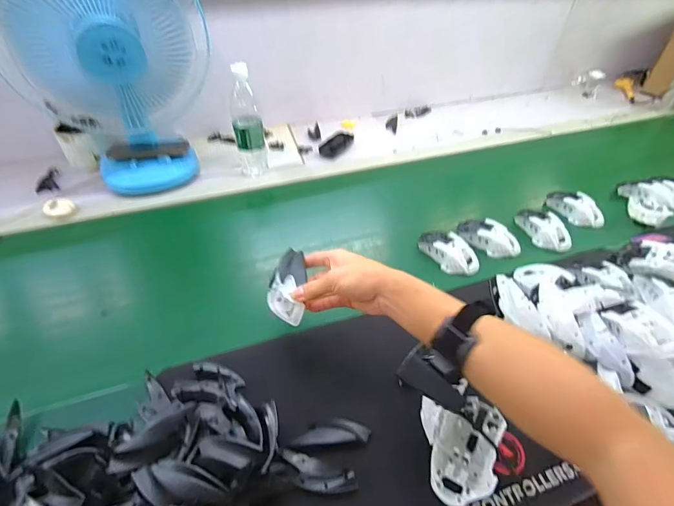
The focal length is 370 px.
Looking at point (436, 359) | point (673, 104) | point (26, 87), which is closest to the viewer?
point (436, 359)

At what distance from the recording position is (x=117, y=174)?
794 mm

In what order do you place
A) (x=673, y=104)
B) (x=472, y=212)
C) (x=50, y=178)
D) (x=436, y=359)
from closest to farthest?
1. (x=436, y=359)
2. (x=50, y=178)
3. (x=673, y=104)
4. (x=472, y=212)

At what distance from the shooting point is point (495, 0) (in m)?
1.018

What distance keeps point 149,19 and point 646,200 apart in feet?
3.321

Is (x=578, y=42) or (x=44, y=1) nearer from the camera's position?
(x=44, y=1)

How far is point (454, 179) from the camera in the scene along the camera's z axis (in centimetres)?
162.9

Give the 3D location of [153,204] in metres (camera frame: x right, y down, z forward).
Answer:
(-0.404, -0.106, 0.824)

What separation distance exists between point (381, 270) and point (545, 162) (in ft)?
4.246

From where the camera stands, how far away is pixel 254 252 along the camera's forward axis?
1.380m

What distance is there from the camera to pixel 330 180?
1411mm

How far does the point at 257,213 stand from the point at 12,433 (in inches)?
37.61

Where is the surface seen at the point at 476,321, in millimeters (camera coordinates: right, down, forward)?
(133, 65, 355)

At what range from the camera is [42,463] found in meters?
0.409

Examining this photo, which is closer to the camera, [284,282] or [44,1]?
[284,282]

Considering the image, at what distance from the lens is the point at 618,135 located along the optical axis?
46.00 inches

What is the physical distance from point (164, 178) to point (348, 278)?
604 millimetres

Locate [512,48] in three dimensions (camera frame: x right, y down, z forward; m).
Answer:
(0.545, -0.635, 1.161)

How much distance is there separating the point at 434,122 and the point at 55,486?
3.622ft

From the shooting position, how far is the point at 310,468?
1.404 ft

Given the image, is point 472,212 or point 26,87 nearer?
point 26,87

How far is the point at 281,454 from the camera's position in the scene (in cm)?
43.3

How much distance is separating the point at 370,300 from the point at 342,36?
0.897 meters
